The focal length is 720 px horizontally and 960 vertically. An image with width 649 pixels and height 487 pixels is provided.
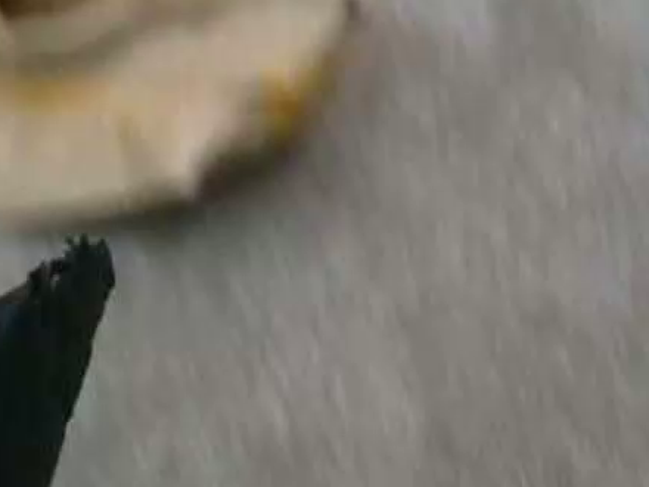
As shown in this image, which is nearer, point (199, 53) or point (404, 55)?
point (199, 53)

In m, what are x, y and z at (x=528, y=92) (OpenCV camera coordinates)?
(0.090, -0.050, 0.314)

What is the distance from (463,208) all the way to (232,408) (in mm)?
107

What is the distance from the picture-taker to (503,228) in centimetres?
27.4

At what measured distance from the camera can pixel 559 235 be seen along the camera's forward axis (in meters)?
0.271

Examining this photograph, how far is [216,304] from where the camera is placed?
0.264m

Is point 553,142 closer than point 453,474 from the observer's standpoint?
No

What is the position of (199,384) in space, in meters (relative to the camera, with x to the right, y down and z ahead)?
(-0.042, 0.036, 0.246)

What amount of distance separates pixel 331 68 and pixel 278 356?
0.265 ft

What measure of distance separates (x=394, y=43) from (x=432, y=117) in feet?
0.144

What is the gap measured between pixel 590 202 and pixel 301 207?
114 mm

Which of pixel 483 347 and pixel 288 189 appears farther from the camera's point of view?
pixel 288 189

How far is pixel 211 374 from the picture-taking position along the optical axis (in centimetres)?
24.8

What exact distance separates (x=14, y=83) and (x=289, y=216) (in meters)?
0.116

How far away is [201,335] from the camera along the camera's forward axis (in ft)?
0.844

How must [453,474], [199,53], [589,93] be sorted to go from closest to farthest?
[453,474] < [199,53] < [589,93]

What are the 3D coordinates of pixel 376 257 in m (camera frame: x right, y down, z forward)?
(0.020, 0.004, 0.271)

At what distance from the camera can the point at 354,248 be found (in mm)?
273

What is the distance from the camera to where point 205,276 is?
0.271 m

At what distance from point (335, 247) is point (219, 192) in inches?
2.16

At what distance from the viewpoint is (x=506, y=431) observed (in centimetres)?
23.2

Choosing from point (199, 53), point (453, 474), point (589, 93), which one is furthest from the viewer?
point (589, 93)

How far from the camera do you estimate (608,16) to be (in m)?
0.338
